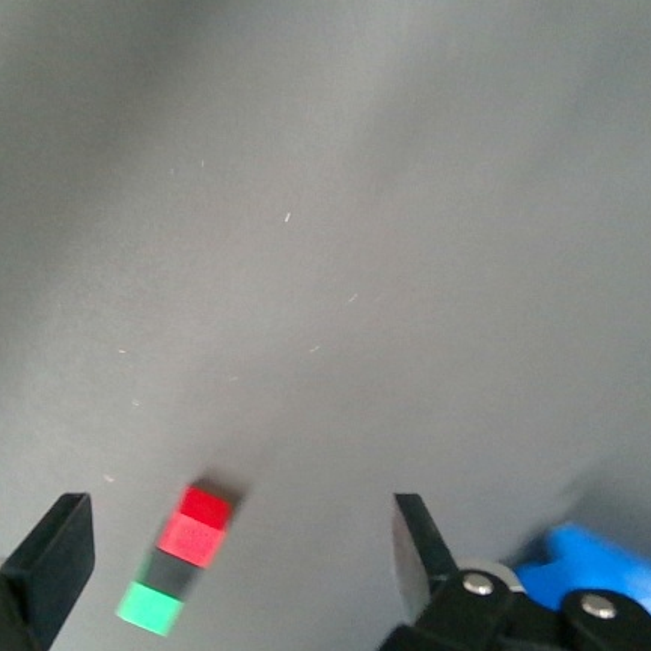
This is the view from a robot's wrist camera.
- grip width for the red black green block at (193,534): 0.037m.
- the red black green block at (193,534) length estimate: 0.110m.
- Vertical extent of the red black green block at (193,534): 0.035m.
